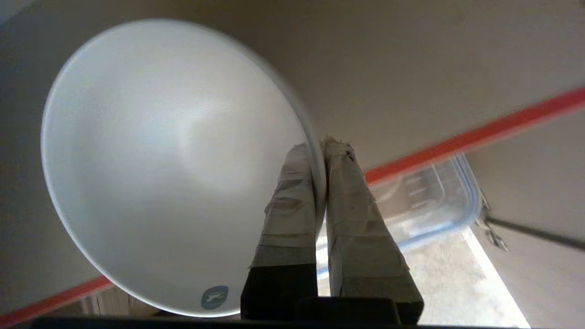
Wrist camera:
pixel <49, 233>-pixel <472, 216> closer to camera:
Pixel <49, 233>
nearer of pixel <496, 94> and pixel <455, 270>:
Pixel <496, 94>
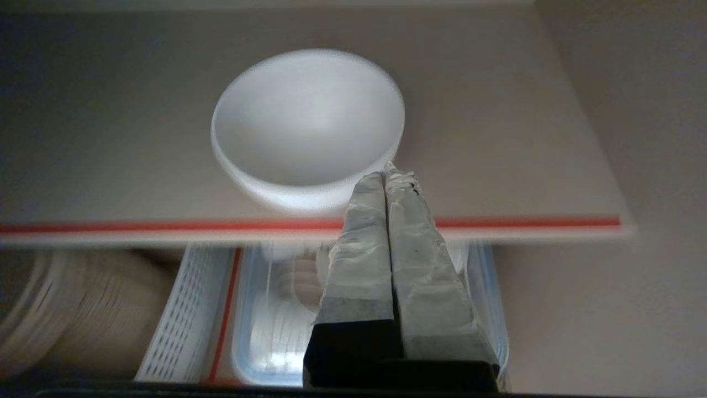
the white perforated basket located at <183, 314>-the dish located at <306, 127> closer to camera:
The dish
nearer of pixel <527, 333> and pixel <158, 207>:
Pixel <158, 207>
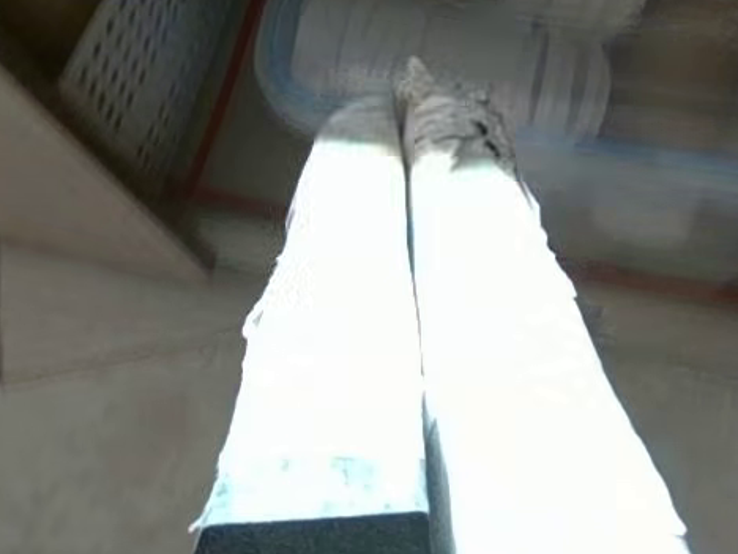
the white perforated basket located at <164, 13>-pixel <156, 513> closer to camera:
The white perforated basket located at <164, 13>
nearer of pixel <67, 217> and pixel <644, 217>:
Pixel <644, 217>
